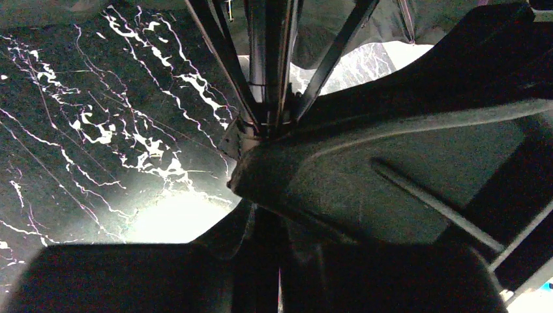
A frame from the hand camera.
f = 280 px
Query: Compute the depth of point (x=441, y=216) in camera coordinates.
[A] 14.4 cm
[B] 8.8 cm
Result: [B]
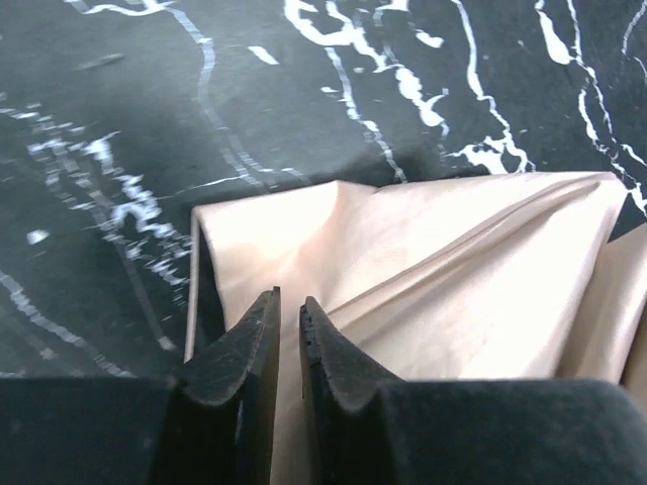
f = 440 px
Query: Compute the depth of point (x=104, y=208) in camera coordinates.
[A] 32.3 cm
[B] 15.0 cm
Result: [B]
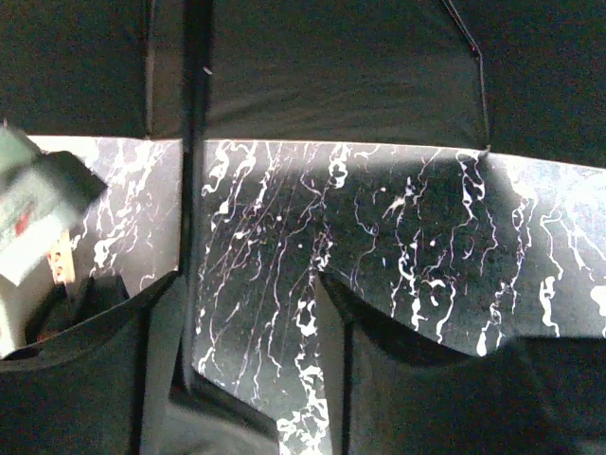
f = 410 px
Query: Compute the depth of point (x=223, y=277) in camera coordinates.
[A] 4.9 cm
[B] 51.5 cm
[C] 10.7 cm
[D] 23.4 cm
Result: [B]
